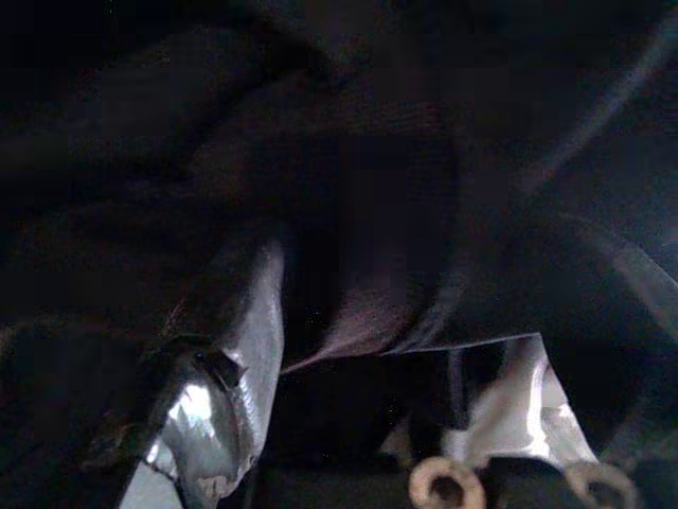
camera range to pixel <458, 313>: 9.7 centimetres
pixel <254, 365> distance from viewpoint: 6.5 centimetres
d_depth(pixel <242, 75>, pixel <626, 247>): 2.1 centimetres
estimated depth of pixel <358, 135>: 9.0 centimetres
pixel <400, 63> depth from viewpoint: 8.6 centimetres
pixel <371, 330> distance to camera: 9.6 centimetres
